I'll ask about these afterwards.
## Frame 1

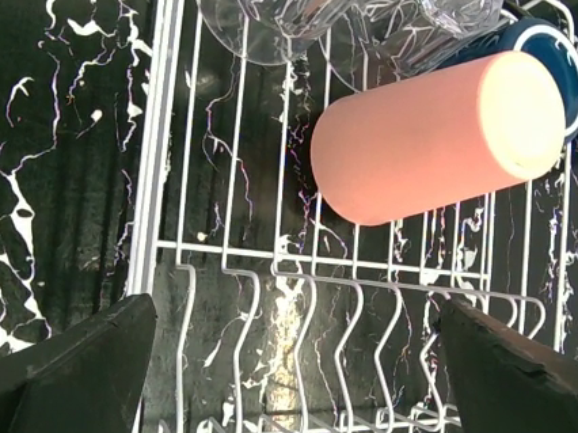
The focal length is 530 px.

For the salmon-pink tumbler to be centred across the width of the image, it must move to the left.
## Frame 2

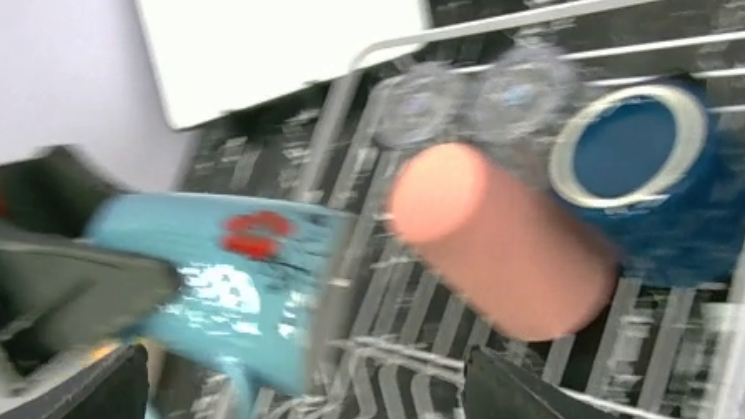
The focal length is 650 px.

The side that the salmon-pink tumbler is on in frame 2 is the right.
